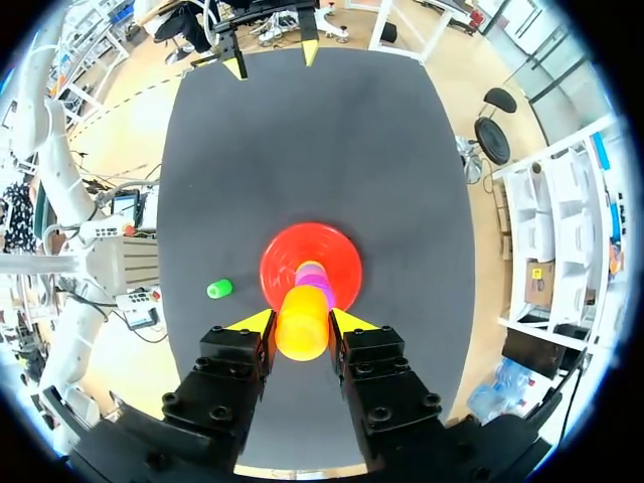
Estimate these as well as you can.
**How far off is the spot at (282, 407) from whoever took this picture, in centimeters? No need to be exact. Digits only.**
34

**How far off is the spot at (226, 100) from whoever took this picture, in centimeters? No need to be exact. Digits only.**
39

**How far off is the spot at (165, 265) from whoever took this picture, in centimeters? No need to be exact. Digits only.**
36

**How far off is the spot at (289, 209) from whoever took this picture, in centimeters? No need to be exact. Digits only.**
37

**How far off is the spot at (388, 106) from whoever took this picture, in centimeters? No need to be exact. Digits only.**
38

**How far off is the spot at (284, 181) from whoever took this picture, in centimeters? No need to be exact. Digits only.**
37

